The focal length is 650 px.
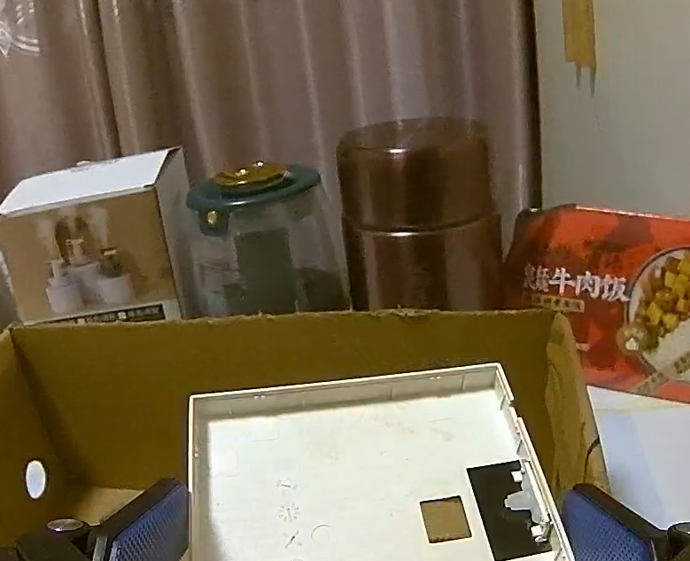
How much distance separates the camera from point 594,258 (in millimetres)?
455

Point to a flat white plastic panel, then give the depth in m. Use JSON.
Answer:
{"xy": [372, 501], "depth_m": 0.144}

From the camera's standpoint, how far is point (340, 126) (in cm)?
134.9

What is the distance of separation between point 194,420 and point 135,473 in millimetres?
292

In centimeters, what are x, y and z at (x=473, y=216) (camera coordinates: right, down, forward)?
(8.5, -4.3, 43.4)

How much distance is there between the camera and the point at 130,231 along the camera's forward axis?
0.462 meters

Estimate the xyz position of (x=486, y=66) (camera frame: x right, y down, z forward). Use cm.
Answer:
(28.7, -44.4, 130.1)

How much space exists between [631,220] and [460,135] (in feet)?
0.450

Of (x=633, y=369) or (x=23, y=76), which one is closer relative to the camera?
(x=633, y=369)

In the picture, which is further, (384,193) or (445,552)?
(384,193)

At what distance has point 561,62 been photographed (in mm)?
1017

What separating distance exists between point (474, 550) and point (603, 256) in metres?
0.363

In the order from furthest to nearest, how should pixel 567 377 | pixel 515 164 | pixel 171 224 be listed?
pixel 515 164
pixel 171 224
pixel 567 377

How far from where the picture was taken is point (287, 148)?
1.408 meters

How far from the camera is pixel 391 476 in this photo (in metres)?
0.149

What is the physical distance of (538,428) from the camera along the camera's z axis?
336 mm

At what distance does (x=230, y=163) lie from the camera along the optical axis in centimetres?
140.3

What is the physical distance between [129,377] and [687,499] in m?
0.346
